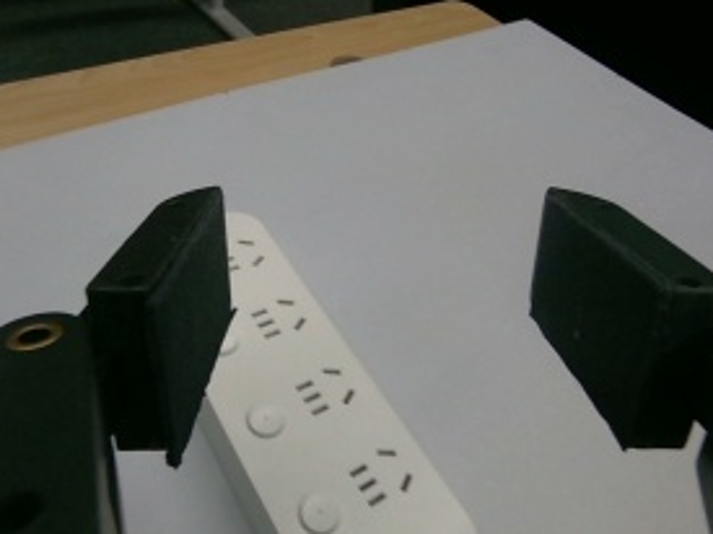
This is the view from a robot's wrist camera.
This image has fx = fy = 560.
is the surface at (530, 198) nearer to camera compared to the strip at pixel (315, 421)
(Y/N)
N
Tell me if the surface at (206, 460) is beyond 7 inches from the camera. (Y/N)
Y
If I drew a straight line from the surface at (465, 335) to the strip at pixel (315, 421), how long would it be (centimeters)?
About 12.1 centimeters
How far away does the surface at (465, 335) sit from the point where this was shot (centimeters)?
About 32.0 centimeters
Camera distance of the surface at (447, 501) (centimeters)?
About 22.0 centimeters
